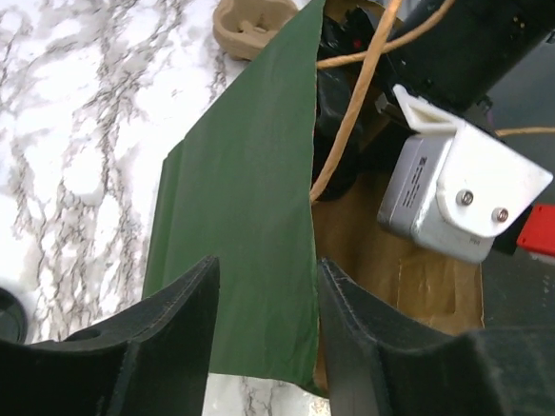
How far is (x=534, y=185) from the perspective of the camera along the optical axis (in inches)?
5.42

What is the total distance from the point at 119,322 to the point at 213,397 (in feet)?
1.09

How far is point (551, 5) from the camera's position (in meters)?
0.15

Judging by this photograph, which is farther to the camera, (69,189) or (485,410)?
(69,189)

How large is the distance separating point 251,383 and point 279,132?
29.0 cm

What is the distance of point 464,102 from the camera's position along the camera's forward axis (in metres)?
0.18

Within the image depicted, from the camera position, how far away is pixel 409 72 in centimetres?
17.8

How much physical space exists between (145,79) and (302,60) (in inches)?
15.17

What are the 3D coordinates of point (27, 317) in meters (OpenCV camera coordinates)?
(-0.256, 0.112, 0.378)

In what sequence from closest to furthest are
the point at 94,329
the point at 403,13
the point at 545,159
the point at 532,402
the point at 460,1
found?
the point at 532,402 → the point at 94,329 → the point at 460,1 → the point at 545,159 → the point at 403,13

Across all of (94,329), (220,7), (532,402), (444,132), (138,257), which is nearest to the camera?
(532,402)

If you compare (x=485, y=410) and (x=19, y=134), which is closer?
(x=485, y=410)

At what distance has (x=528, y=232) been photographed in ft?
0.45

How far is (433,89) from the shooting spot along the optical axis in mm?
179

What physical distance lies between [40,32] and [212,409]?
21.16 inches

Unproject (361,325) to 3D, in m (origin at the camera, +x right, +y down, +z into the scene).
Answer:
(0.018, 0.025, 0.079)

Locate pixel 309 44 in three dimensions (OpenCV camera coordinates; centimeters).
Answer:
(1.7, -8.3, 19.2)

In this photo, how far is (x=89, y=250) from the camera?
413 millimetres

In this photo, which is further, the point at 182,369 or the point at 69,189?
the point at 69,189

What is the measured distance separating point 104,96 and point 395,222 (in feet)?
1.55

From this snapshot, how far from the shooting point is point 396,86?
0.17 meters

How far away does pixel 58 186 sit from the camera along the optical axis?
0.44 m

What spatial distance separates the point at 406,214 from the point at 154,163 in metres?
0.39
